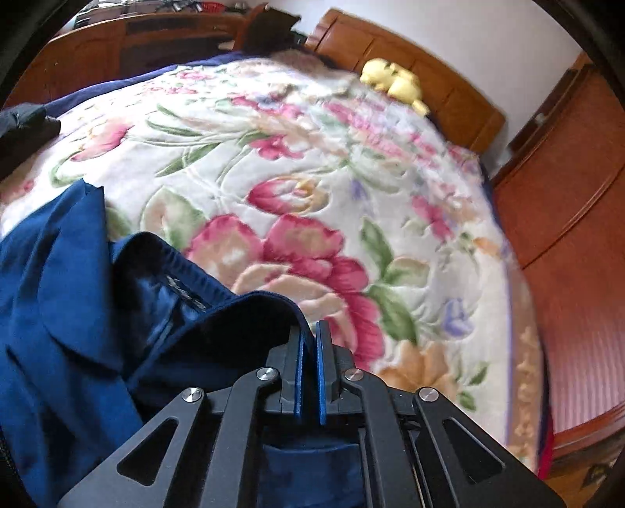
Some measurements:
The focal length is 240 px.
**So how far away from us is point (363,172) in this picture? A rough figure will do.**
It's 0.60m away.

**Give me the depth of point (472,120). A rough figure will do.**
Depth: 1.14m.

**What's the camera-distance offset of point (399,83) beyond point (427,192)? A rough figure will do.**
0.34m, approximately.

